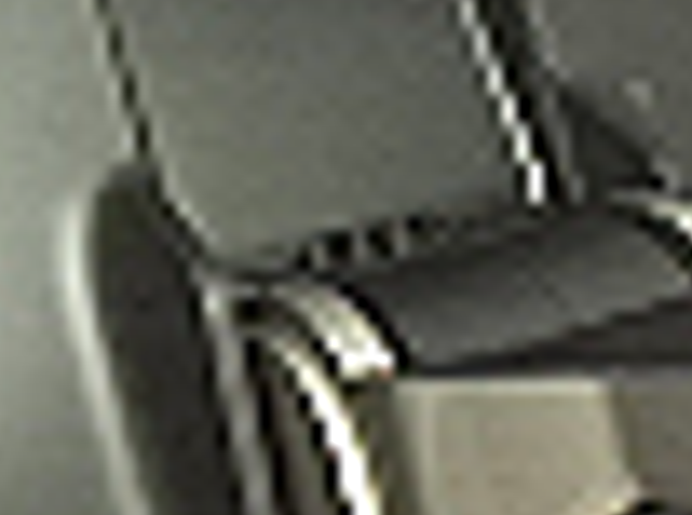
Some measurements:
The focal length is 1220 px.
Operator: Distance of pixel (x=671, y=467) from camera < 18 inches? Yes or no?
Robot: Yes
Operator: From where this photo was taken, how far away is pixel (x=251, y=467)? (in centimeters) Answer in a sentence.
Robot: Measured from the camera, pixel (x=251, y=467) is 39.9 centimeters away.
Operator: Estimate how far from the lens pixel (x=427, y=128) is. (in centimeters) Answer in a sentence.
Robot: Pixel (x=427, y=128) has a depth from the camera of 53.6 centimeters.
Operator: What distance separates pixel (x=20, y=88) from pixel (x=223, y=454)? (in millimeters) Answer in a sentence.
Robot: The actual distance between pixel (x=20, y=88) and pixel (x=223, y=454) is close to 151 millimeters.
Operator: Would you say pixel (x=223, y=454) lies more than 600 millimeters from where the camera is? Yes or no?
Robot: No
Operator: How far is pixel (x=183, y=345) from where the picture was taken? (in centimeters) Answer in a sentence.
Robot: Relative to the camera, pixel (x=183, y=345) sits at a depth of 40.5 centimeters.
